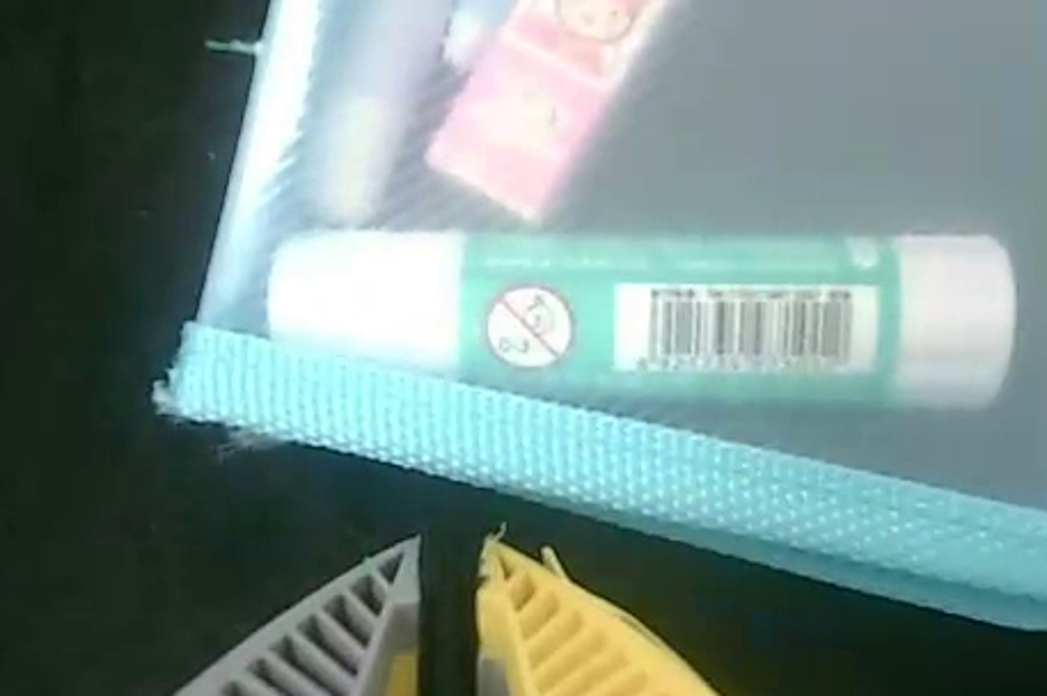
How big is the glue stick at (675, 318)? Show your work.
Physical size ≈ 8.8 cm
Edge pixels: (269, 315), (1013, 322)
Size in pixels = √((1013 − 269)² + (322 − 315)²) = 744 px
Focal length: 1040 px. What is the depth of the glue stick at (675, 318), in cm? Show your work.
Distance from the camera = focal length × physical size ÷ size in pixels = 1040 × 8.8 ÷ 744 = 12.3 cm
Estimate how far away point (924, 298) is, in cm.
12.2
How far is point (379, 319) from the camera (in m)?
0.124
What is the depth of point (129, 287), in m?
0.149
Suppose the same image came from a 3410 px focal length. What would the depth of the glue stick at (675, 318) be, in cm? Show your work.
Distance from the camera = focal length × physical size ÷ size in pixels = 3410 × 8.8 ÷ 744 = 40.3 cm
